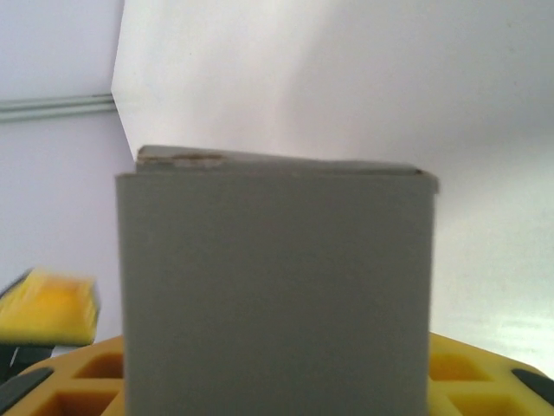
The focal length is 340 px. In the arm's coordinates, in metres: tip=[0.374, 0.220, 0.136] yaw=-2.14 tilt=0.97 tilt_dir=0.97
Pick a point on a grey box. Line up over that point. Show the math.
Grey box: pixel (275, 287)
Where the gripper would land: (491, 223)
Error right in the picture ≈ 0.025 m (measured in the arm's xy plane; from this camera angle, the point appears left of the landing spot)
Error up in the picture ≈ 0.041 m (measured in the arm's xy plane; from this camera angle, the point appears below the landing spot)
Picture right, in the arm's axes = (cos(yaw), sin(yaw)) = (cos(-2.14), sin(-2.14)) = (-0.539, -0.842)
Picture up, in the arm's axes = (-sin(yaw), cos(yaw)) = (0.842, -0.539)
Move = error right · picture right + error up · picture up = 0.025 · (-0.539, -0.842) + 0.041 · (0.842, -0.539) = (0.021, -0.043) m
New position = tip + move = (0.374, 0.220) + (0.021, -0.043) = (0.395, 0.177) m
Distance to move = √(0.021² + (-0.043)²) = 0.048 m
Lined up before the move (within 0.02 m)? 0.048 ≥ 0.02, so no
